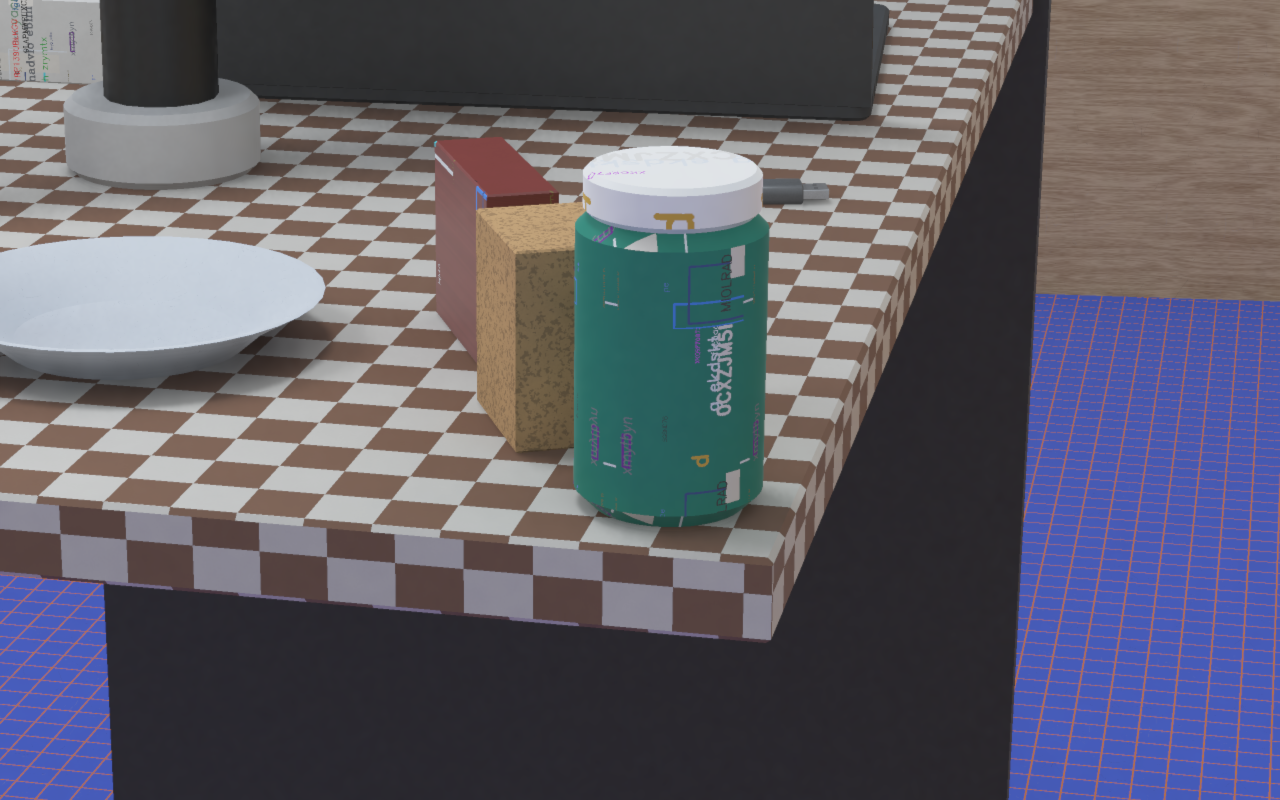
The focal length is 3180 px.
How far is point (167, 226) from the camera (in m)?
1.398
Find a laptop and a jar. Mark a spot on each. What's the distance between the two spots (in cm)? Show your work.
Laptop: pixel (564, 54), depth ≈ 159.2 cm
Jar: pixel (670, 335), depth ≈ 102.9 cm
Difference across the image ≈ 15.9 cm
Depth difference = 159.2 − 102.9 = 56.3 cm
Total distance = √(difference across the image² + depth difference²) = √(15.9² + 56.3²) = 58.5 cm
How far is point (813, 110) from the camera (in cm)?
159.4
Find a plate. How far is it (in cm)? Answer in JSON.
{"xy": [144, 304], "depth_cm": 127.4}
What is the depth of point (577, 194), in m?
1.456
